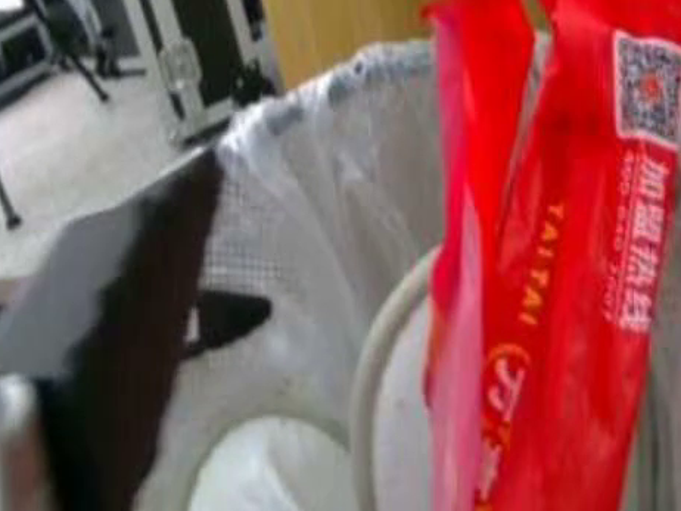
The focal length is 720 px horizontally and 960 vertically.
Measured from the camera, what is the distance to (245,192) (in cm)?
21.0

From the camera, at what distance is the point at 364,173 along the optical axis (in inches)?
8.02

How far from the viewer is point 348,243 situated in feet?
0.71

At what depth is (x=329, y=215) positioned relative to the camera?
210 millimetres

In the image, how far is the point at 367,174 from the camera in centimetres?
20.3
